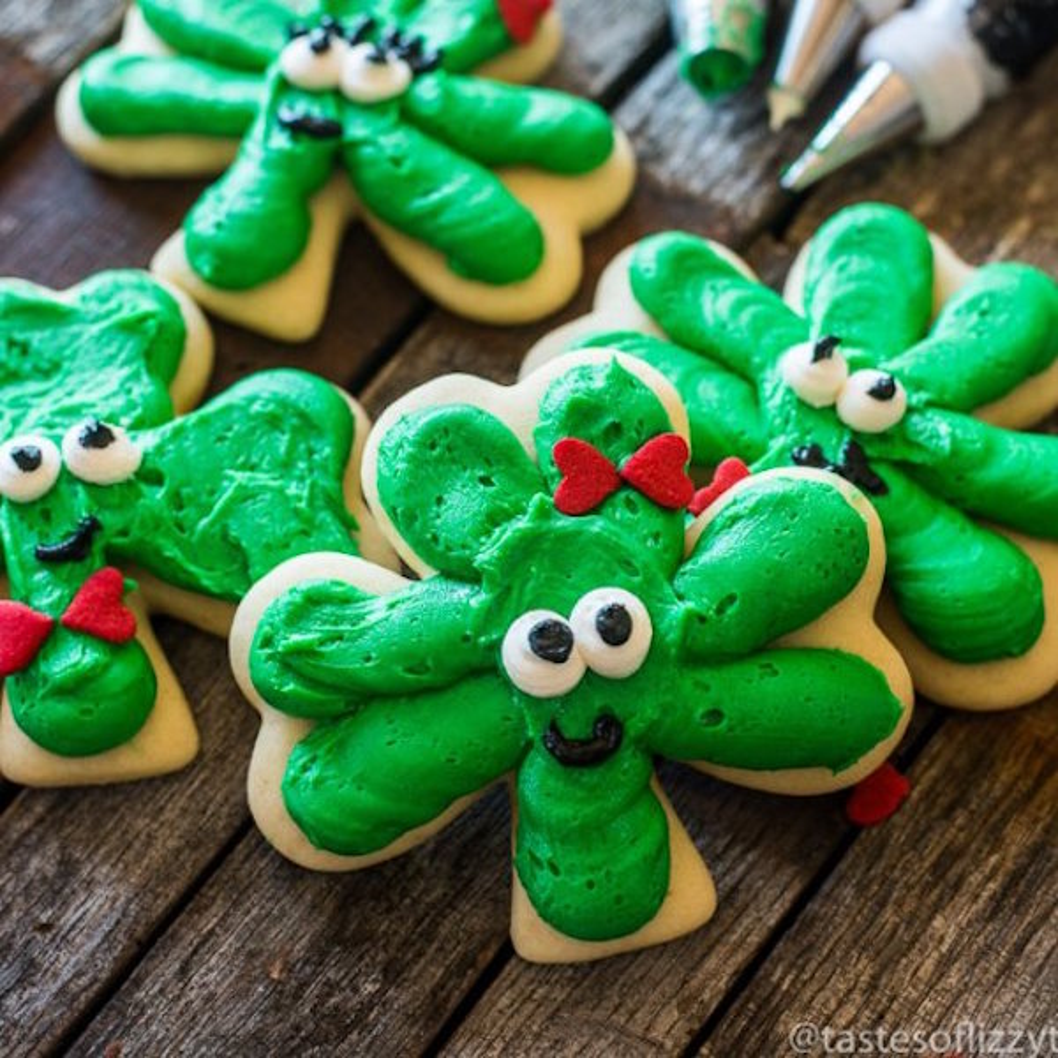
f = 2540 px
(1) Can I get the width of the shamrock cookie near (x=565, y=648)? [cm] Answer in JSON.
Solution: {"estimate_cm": 8.0}
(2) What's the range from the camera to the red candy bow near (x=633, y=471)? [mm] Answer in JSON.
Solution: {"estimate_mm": 321}
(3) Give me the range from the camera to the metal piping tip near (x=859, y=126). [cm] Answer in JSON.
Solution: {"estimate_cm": 37.9}
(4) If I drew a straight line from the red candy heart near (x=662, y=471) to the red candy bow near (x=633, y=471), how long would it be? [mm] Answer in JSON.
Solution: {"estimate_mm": 4}
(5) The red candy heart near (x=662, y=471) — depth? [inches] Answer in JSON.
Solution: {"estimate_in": 12.6}
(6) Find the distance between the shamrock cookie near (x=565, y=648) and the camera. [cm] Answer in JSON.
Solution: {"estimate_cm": 30.9}
